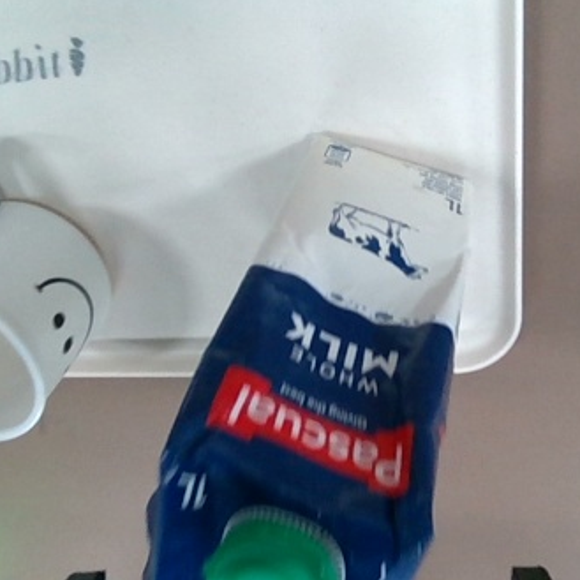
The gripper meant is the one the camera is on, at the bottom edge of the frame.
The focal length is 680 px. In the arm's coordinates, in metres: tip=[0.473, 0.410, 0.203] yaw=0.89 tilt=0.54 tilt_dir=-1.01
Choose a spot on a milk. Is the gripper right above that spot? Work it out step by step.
Milk: at (316, 434)
Going straight down, the gripper lands at: (310, 579)
Offset right in the image ≈ -0.005 m
Offset up in the image ≈ 0.014 m
Image right, in the arm's axes = (cos(yaw), sin(yaw)) = (cos(0.89), sin(0.89)) = (0.629, 0.777)
Image up, in the arm's axes = (-sin(yaw), cos(yaw)) = (-0.777, 0.629)
Move = offset right * image right + offset up * image up = -0.005 * (0.629, 0.777) + 0.014 * (-0.777, 0.629) = (-0.014, 0.005) m
New position = tip + move = (0.473, 0.410) + (-0.014, 0.005) = (0.459, 0.415) m
Length of the move = sqrt((-0.014)^2 + 0.005^2) = 0.015 m
Lined up (within 0.02 m)? 0.015 < 0.02, so yes
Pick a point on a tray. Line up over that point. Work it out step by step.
Tray: at (228, 46)
Going straight down, the gripper lands at: (310, 579)
Offset right in the image ≈ -0.078 m
Offset up in the image ≈ 0.073 m
Image right, in the arm's axes = (cos(yaw), sin(yaw)) = (cos(0.89), sin(0.89)) = (0.629, 0.777)
Image up, in the arm's axes = (-sin(yaw), cos(yaw)) = (-0.777, 0.629)
Move = offset right * image right + offset up * image up = -0.078 * (0.629, 0.777) + 0.073 * (-0.777, 0.629) = (-0.106, -0.015) m
New position = tip + move = (0.473, 0.410) + (-0.106, -0.015) = (0.367, 0.395) m
Length of the move = sqrt((-0.106)^2 + (-0.015)^2) = 0.107 m
Already lined up (within 0.02 m)? 0.107 >= 0.02, so no
